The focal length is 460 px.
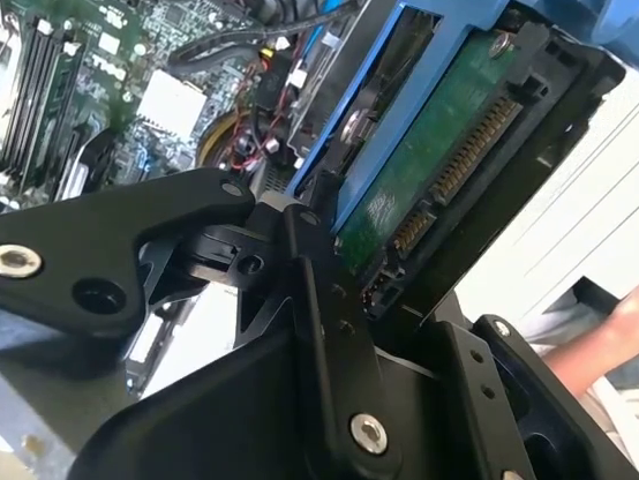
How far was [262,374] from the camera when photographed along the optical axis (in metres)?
0.075

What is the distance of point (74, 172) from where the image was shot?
33.9 centimetres

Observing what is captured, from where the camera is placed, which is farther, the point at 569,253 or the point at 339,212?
the point at 569,253

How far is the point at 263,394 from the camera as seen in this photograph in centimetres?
7.2

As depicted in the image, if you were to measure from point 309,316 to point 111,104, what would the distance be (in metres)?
0.365

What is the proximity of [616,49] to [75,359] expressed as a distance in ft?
0.322

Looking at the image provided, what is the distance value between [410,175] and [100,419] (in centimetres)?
8.0

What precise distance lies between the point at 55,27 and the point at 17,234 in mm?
346

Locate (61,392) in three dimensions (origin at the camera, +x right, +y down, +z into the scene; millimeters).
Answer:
(-36, 21, 65)

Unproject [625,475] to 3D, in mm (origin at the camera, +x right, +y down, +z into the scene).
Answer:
(59, 45, 85)

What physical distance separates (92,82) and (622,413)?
2.752 ft

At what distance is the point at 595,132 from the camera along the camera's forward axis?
1.299ft

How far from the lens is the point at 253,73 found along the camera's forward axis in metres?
0.361

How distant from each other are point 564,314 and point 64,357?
0.792m

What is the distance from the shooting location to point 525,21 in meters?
0.093

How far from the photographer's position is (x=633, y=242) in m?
0.561

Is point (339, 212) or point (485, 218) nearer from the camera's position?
point (485, 218)

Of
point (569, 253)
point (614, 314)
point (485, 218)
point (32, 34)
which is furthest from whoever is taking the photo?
point (614, 314)

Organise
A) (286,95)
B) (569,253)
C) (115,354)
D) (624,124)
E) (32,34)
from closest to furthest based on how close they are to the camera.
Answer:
(115,354), (286,95), (32,34), (624,124), (569,253)

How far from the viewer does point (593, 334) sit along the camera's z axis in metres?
0.661

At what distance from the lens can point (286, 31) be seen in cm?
23.8

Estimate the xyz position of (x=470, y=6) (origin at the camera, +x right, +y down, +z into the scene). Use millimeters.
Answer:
(37, -57, 109)

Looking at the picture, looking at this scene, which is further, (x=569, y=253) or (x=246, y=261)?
(x=569, y=253)
